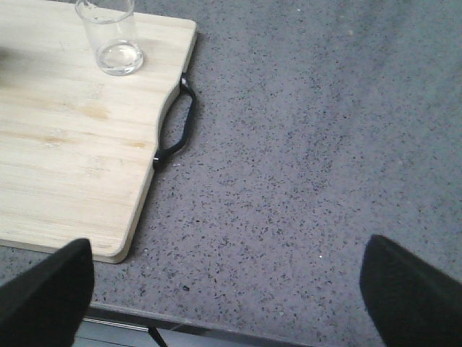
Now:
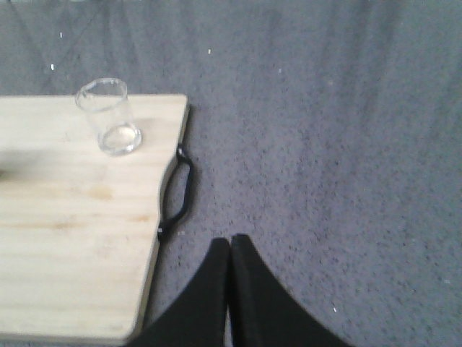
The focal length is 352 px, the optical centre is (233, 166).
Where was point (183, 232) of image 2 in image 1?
[179, 164]
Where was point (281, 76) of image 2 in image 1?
[299, 16]
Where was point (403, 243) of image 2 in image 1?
[398, 205]
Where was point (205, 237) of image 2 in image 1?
[201, 172]
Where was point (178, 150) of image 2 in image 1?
[181, 80]
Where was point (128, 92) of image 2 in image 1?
[134, 8]
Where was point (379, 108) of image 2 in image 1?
[396, 66]
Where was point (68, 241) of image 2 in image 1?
[58, 155]
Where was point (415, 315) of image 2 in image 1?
hidden
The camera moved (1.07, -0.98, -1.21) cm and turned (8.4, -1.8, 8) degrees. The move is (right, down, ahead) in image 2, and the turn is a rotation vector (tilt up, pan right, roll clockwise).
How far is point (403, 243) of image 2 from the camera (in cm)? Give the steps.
Match in image 1: (398, 205)
Lens distortion: small
Without the rotation = (398, 205) rotated by (-8.4, 1.8, -8) degrees = (423, 234)
Disparity in x = 423 − 403 = 20 px
Pixels from centre = 423 − 233 = 190 px
Depth = (focal length × move right − pixels from centre × move ahead) / disparity = (352 × 1.07 − 190 × (-1.21)) / 20 = (376.64 − (-229.9)) / 20 = 606.54 / 20 = 30.3 cm
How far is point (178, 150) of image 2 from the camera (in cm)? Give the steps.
Match in image 1: (181, 80)
Lens distortion: small
Without the rotation = (181, 80) rotated by (-8.4, 1.8, -8) degrees = (186, 140)
Disparity in y = 140 − 150 = -10 px
Pixels from centre = 140 − 166 = -26 px
Depth = (focal length × move down − pixels from centre × move ahead) / disparity = (352 × (-0.98) − (-26) × (-1.21)) / (-10) = (-344.96 − 31.46) / (-10) = -376.42 / (-10) = 37.6 cm
